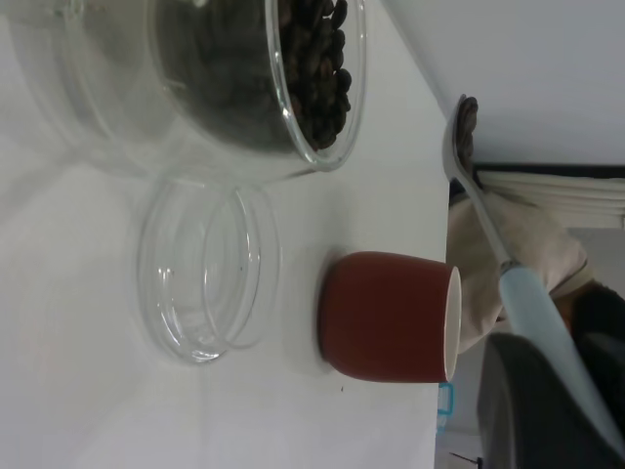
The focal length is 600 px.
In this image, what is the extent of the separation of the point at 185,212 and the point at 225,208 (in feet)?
0.108

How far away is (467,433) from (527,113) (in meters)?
1.065

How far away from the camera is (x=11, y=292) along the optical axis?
0.179m

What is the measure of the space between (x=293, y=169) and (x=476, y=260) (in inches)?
36.85

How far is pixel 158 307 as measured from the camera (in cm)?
24.5

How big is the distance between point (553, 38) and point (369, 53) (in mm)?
254

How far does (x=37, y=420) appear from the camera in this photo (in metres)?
0.191

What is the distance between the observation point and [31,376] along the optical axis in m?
0.188

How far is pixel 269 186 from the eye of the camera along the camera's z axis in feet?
1.102

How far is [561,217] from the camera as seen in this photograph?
1.314 m

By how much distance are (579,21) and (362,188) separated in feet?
0.990

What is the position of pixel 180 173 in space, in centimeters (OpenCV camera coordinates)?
(-5.9, -2.9, 25.5)

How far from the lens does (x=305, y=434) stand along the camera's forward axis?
0.405 meters

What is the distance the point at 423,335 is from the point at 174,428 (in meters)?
0.179

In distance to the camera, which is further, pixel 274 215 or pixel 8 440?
pixel 274 215

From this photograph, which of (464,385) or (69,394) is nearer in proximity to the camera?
(69,394)

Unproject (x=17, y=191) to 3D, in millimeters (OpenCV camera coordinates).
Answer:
(-89, -15, 179)

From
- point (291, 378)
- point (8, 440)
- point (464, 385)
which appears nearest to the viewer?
point (8, 440)

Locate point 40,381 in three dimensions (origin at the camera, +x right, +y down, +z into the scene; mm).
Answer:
(-88, 44, 191)

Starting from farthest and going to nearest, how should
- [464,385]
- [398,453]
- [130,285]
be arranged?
[464,385]
[398,453]
[130,285]

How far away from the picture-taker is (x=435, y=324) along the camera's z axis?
0.382m

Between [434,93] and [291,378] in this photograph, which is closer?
[291,378]

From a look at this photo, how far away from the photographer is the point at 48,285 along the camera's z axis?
19.2cm
